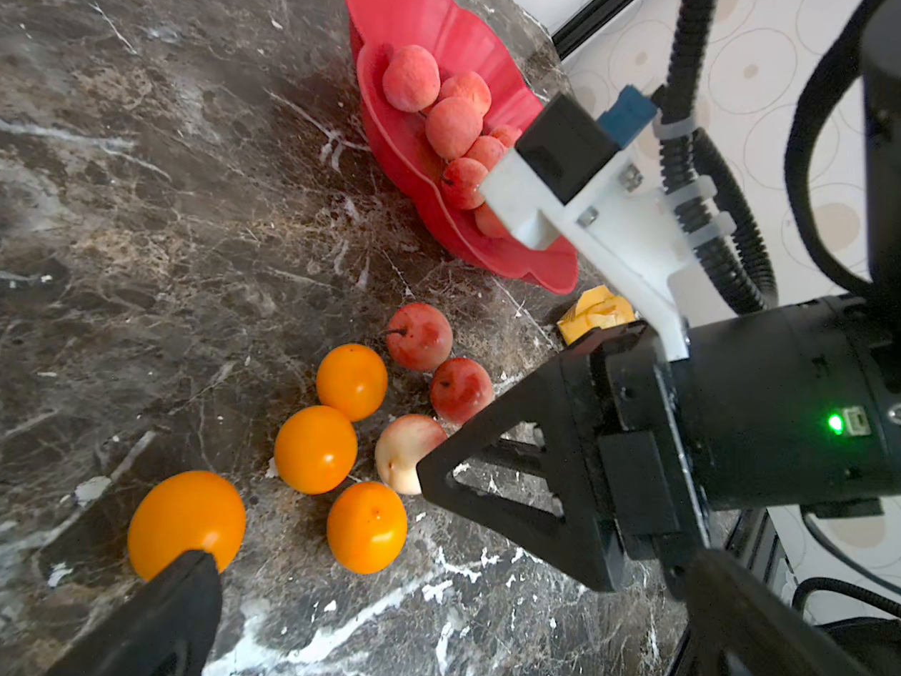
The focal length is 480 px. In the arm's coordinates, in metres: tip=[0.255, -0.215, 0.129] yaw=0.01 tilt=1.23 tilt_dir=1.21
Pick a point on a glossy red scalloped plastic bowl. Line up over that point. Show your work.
Glossy red scalloped plastic bowl: pixel (402, 11)
Where the gripper would land: (203, 611)
Offset right in the picture ≈ 0.026 m
Offset up in the picture ≈ 0.360 m
Picture right, in the arm's axes = (cos(yaw), sin(yaw)) = (cos(0.01), sin(0.01)) = (1.000, 0.010)
Picture up, in the arm's axes = (-sin(yaw), cos(yaw)) = (-0.010, 1.000)
Move = offset right × picture right + offset up × picture up = 0.026 × (1.000, 0.010) + 0.360 × (-0.010, 1.000) = (0.022, 0.360) m
Target = tip + move = (0.255, -0.215) + (0.022, 0.360) = (0.277, 0.145) m
Distance to move = √(0.022² + 0.360²) = 0.361 m
Already lined up (within 0.02 m)? 0.361 ≥ 0.02, so no
